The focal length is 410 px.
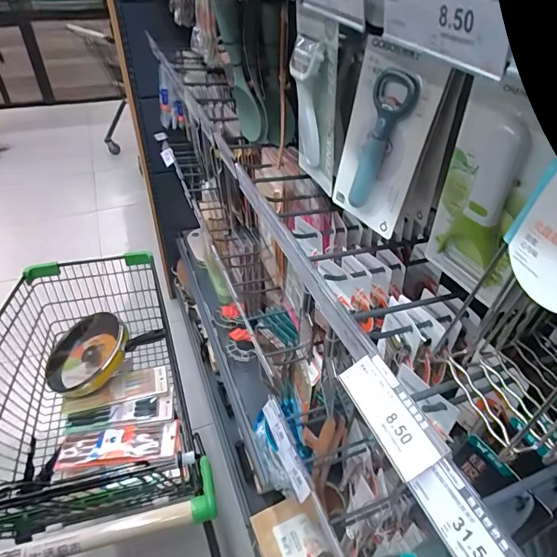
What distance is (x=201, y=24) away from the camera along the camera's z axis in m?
1.038

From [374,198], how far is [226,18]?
0.388 metres

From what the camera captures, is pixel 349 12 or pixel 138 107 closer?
pixel 349 12

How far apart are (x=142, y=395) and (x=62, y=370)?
278mm

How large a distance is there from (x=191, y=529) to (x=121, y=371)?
20.20 inches

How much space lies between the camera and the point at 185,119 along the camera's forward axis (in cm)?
152.8

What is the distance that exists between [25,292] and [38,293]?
69 mm

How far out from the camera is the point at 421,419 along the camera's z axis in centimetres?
31.6

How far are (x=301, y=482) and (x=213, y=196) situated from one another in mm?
1009

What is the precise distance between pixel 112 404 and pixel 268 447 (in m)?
0.475

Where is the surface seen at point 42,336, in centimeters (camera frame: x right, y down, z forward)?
(-73.0, 18.0, 125.9)

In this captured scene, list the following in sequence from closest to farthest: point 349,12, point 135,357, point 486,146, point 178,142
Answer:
1. point 349,12
2. point 486,146
3. point 135,357
4. point 178,142

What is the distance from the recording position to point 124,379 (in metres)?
1.276

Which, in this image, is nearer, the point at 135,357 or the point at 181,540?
the point at 181,540

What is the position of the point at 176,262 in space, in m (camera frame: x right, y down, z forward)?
(-0.509, -0.081, 2.040)

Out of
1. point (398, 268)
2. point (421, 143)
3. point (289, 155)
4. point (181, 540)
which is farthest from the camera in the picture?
point (181, 540)

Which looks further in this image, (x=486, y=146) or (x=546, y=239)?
(x=486, y=146)

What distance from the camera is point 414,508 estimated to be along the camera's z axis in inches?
28.49

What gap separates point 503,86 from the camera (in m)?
0.294

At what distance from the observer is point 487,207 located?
0.329 m

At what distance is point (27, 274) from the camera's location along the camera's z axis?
117.9cm

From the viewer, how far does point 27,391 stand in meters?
1.132

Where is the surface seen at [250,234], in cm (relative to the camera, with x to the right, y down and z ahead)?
(-8.2, -12.9, 119.7)
